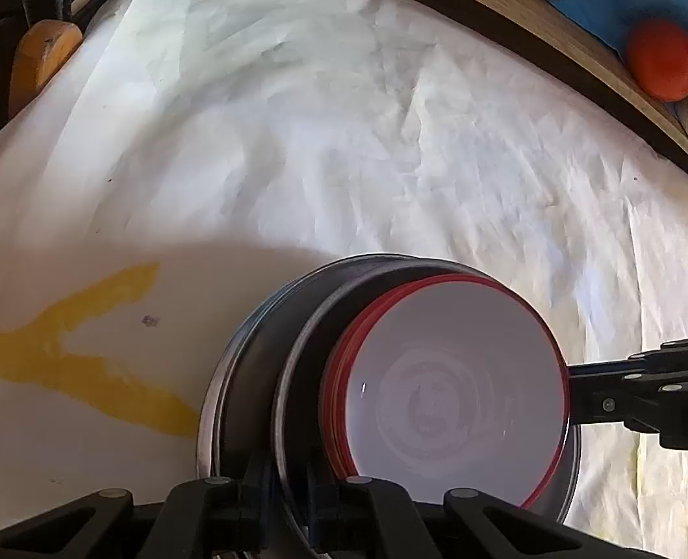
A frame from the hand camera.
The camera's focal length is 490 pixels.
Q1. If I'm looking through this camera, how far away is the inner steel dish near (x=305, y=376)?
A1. 14.7 cm.

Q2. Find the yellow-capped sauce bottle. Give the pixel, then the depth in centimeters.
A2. Not in view.

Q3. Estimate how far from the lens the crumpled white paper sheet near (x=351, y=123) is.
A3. 27.7 cm.

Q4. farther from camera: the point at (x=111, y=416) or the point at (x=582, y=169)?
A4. The point at (x=582, y=169).

